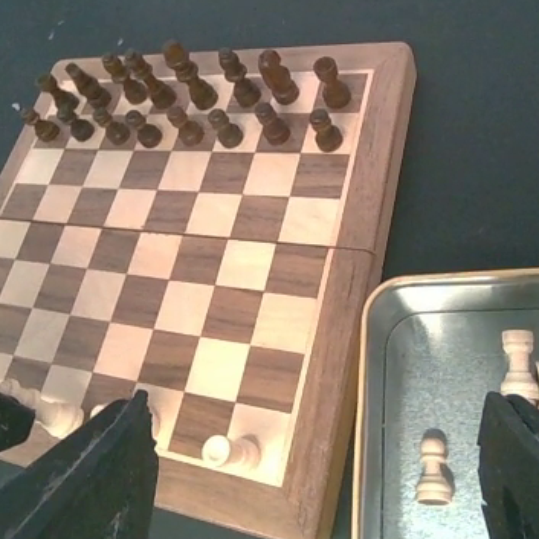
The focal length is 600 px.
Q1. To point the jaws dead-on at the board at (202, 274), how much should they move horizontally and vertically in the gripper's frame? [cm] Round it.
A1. The gripper should go 6 cm left and 10 cm down.

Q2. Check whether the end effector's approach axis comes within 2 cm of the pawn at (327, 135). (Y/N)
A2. N

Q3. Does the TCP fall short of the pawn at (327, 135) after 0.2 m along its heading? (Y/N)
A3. Y

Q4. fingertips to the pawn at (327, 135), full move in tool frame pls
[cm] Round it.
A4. In the end effector's own frame, reaching the pawn at (327, 135) takes a move of 1 cm right, 3 cm down and 26 cm forward.

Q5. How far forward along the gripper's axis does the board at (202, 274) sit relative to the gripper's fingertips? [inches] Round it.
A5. 9 in ahead.

